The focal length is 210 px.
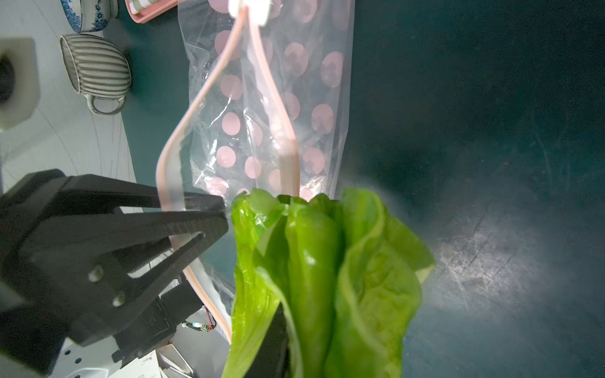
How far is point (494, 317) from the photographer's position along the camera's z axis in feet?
0.521

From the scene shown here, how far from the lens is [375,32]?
16.3cm

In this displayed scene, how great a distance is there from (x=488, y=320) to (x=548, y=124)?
5.31 inches

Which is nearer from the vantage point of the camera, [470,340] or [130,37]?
[470,340]

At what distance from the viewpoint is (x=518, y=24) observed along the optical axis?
12.0 centimetres

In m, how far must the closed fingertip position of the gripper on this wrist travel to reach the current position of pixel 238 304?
0.032

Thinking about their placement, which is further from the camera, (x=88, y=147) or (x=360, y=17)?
(x=88, y=147)

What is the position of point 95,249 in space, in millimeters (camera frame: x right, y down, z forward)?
(-103, 29, 102)

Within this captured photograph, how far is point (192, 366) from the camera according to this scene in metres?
0.645

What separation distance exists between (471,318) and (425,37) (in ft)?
0.659

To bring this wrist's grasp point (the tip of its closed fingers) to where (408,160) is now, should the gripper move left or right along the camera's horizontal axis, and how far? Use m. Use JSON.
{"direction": "right", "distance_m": 0.079}

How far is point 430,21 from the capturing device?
14.2 centimetres

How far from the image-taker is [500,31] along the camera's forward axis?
125 mm

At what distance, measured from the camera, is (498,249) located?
0.486 ft

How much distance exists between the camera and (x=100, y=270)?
10.7cm

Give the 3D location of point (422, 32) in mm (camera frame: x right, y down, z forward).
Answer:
(79, -98, 146)

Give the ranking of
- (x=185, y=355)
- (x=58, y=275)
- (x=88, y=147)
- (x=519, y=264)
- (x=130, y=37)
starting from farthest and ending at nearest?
(x=185, y=355) > (x=88, y=147) > (x=130, y=37) > (x=519, y=264) > (x=58, y=275)

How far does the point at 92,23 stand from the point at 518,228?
63.2 centimetres

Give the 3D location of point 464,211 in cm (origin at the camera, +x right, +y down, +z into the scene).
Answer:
(11.4, 1.9, 15.5)

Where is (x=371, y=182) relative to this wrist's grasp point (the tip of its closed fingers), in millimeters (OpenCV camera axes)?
(56, -53, 95)

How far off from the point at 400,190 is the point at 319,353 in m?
0.142

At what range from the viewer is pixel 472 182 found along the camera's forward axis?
14.8cm

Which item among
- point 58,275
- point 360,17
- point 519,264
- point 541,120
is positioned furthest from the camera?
point 360,17

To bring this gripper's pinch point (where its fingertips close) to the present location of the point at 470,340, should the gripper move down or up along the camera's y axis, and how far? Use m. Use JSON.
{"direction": "down", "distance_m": 0.067}

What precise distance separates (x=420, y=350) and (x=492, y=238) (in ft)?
0.407
